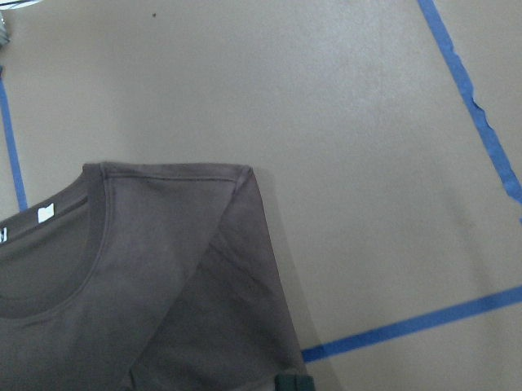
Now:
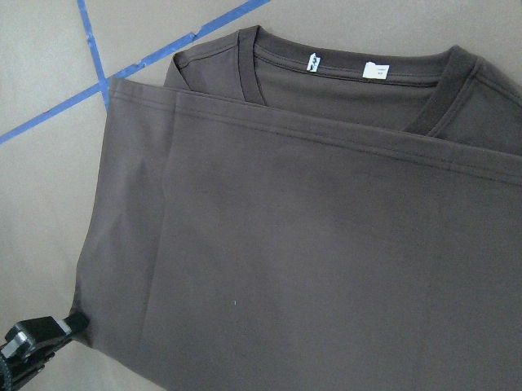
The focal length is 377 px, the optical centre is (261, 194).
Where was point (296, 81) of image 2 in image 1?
out of view
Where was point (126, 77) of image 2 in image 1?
out of view
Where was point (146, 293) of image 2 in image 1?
out of view
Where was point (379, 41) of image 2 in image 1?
out of view
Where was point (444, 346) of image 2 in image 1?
out of view
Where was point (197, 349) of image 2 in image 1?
out of view
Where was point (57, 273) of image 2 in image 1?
out of view
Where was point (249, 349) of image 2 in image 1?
out of view
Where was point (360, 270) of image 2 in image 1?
out of view
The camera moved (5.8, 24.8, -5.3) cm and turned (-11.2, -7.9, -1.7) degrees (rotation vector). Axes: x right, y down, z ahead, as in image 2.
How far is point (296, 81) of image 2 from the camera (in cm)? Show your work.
Same point in image 1: out of view, so can't triangulate
Depth by eye ~ 33.9 cm
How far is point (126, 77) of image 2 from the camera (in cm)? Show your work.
Same point in image 1: out of view, so can't triangulate
Depth by eye ~ 41.3 cm
